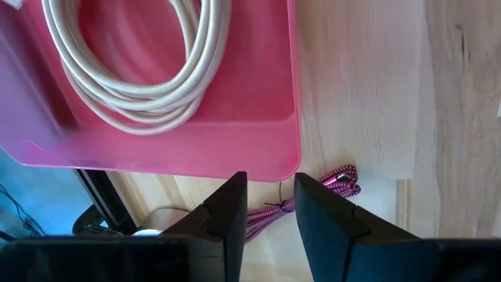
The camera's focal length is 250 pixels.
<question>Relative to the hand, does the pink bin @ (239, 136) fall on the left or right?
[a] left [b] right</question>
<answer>[a]</answer>
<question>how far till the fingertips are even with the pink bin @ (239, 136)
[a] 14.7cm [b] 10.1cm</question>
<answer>[b]</answer>
